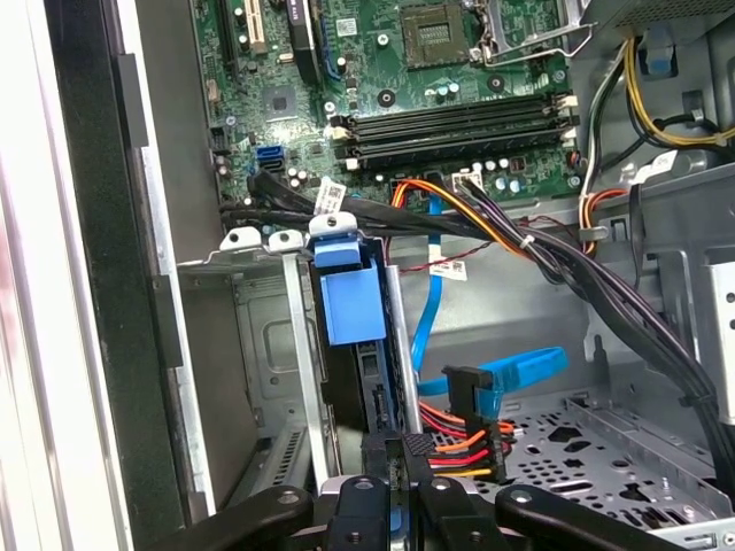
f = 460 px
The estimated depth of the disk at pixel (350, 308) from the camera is 0.166m.
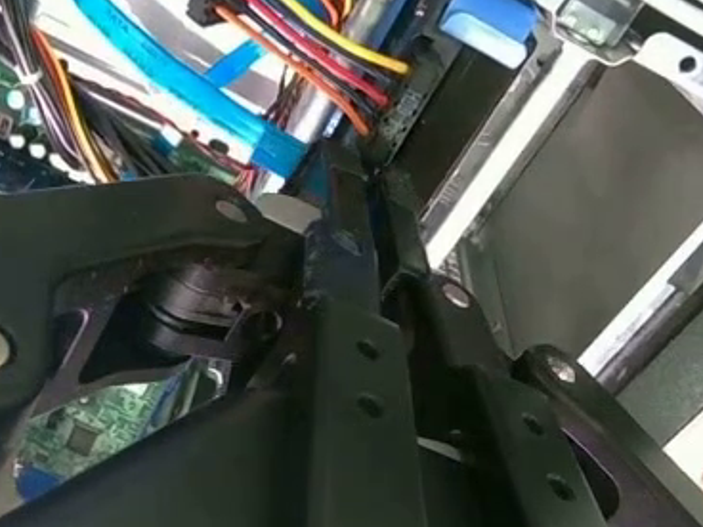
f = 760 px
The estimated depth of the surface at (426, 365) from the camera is 0.116m.
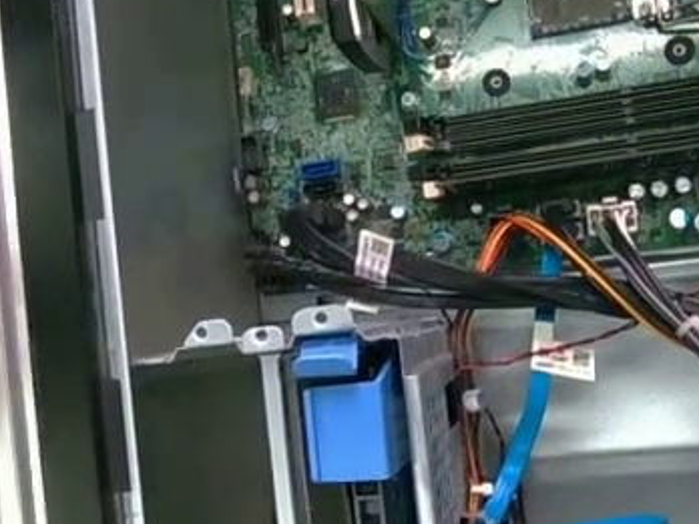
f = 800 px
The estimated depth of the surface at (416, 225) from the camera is 0.352m.
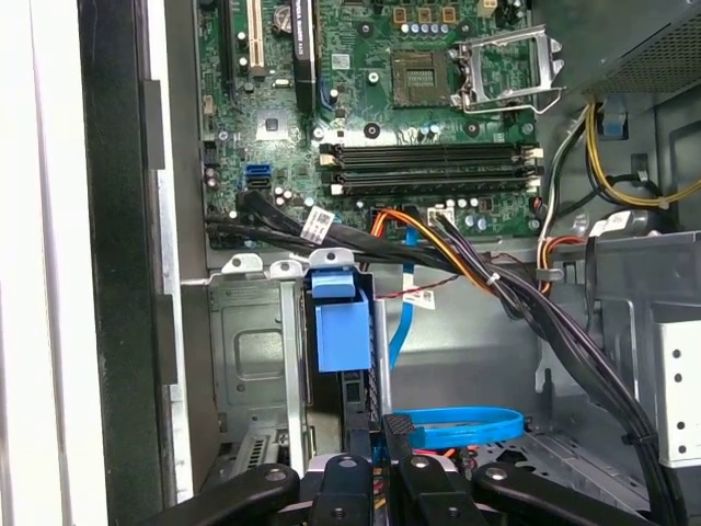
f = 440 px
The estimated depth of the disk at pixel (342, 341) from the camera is 0.169m.
